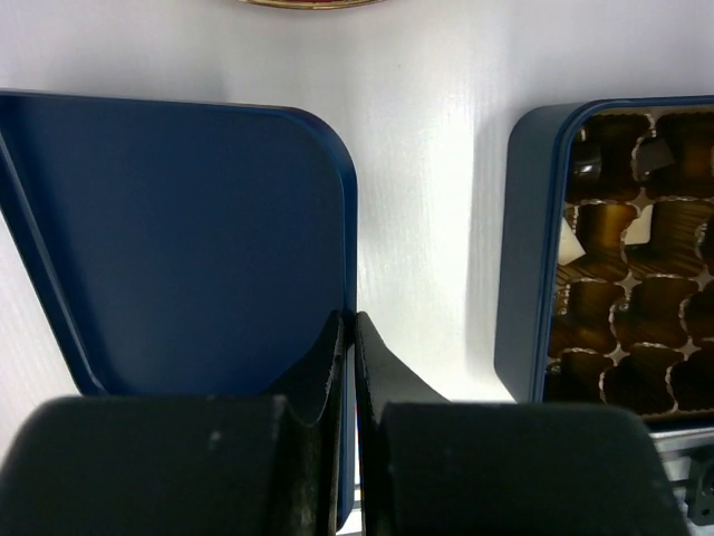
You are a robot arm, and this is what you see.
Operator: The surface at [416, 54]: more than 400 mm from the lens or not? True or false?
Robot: false
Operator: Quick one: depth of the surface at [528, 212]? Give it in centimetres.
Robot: 23.2 cm
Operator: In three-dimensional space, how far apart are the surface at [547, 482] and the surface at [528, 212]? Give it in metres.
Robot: 0.220 m
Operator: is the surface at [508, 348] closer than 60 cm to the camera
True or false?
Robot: true
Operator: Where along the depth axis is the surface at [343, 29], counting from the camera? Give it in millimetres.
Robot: 228 mm
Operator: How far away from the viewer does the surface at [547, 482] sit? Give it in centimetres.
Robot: 3.1 cm
